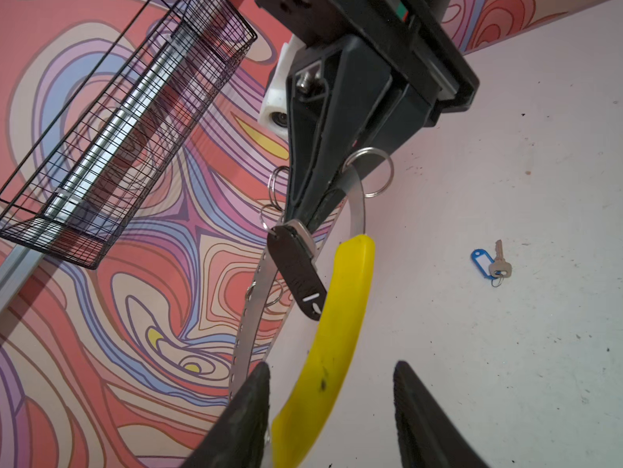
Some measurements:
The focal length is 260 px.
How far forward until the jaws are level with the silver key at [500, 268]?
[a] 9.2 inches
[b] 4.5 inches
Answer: [a] 9.2 inches
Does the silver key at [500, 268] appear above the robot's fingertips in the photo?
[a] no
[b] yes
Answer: [b] yes
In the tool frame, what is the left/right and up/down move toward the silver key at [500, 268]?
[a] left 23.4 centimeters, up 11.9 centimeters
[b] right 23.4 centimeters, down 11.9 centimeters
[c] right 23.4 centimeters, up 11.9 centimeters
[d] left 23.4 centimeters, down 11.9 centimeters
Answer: [b] right 23.4 centimeters, down 11.9 centimeters
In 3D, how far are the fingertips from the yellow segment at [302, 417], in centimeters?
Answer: 1.4 centimeters
